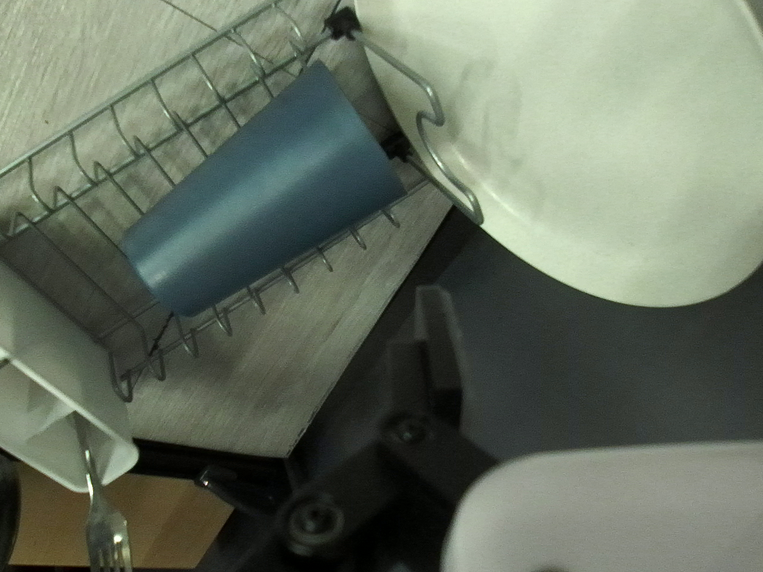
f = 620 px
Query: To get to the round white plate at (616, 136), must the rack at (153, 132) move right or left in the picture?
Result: Right.
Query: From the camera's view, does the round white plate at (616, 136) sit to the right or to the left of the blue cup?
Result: Right.
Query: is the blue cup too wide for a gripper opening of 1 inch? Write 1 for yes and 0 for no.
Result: 1
